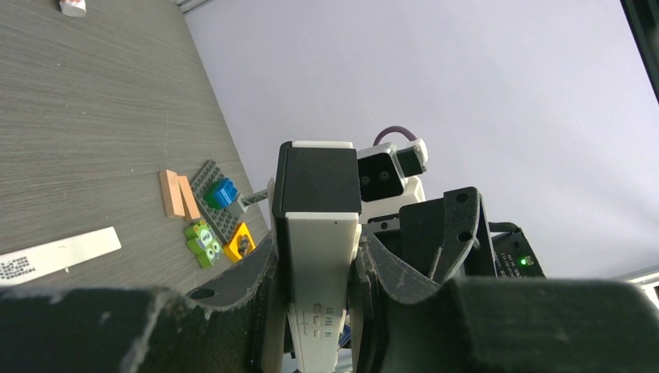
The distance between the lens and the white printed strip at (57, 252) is 32.8 cm.
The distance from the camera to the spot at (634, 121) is 73.6 cm.
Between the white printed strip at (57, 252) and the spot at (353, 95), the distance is 65.7 cm.
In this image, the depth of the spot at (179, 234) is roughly 51.7 cm.
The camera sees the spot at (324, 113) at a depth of 83.3 cm.
